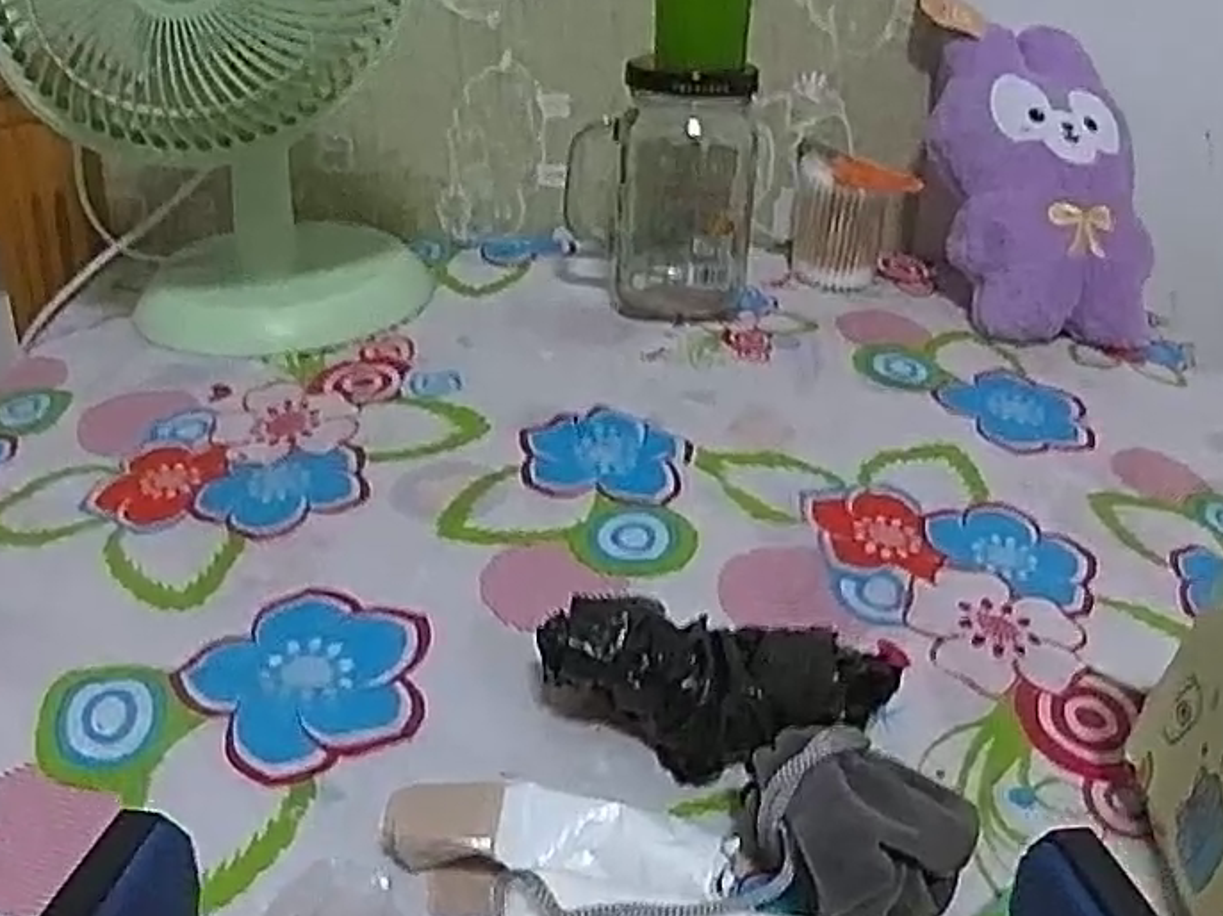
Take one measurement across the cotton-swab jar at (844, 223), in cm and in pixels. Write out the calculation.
Actual size ~ 6.9 cm
Edge pixels: (791, 205), (896, 242)
Apparent size = sqrt((896 - 791)**2 + (242 - 205)**2) = 111 px
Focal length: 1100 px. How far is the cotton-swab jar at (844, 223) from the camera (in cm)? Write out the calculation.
Distance = focal length * actual size / apparent size = 1100 * 6.9 / 111 = 68.4 cm
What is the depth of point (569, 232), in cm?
71.8
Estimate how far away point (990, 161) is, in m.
0.601
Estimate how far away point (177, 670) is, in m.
0.344
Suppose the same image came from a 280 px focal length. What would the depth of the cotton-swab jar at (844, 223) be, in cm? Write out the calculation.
Distance = focal length * actual size / apparent size = 280 * 6.9 / 111 = 17.4 cm
